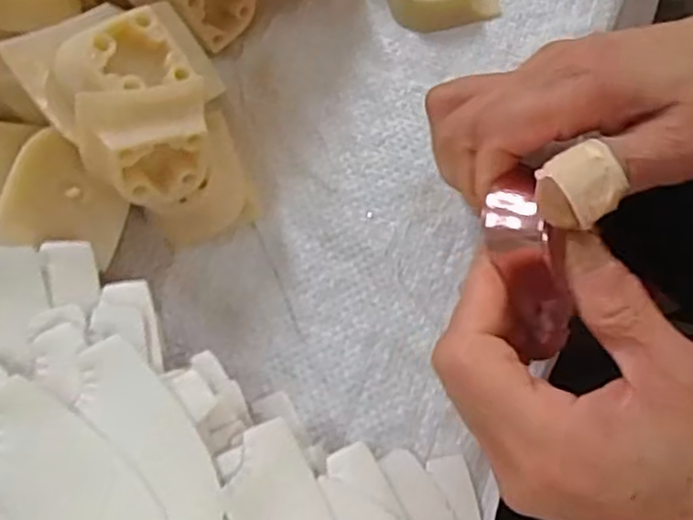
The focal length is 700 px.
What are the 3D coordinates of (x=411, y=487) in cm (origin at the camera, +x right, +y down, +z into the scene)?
(2.6, 8.1, 26.0)

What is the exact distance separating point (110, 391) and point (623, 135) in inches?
6.95

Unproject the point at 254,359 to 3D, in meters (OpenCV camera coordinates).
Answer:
(-0.031, 0.037, 0.293)

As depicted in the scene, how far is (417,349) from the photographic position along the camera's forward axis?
0.27m

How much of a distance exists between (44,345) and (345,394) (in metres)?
0.10

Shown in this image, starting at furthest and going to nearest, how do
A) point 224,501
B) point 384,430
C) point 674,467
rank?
point 384,430
point 224,501
point 674,467

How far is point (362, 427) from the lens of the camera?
275 mm

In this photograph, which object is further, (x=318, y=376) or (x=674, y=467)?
(x=318, y=376)

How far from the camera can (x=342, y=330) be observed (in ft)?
0.94

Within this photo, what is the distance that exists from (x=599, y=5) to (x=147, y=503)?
9.92 inches

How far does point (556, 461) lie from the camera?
0.18 m

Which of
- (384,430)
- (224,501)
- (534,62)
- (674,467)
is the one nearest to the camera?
(674,467)

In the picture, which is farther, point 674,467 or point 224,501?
point 224,501

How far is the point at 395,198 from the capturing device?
0.956 ft

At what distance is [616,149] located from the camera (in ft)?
0.64

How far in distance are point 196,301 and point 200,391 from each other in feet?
0.20

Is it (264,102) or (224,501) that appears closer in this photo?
(224,501)

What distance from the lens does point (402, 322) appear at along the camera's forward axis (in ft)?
0.91

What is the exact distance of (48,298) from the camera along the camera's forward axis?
260mm

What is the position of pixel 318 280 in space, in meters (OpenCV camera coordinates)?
(-0.008, 0.007, 0.292)

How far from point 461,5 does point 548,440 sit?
0.625ft

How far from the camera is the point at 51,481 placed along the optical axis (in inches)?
9.46

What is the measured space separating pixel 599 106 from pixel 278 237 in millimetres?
148
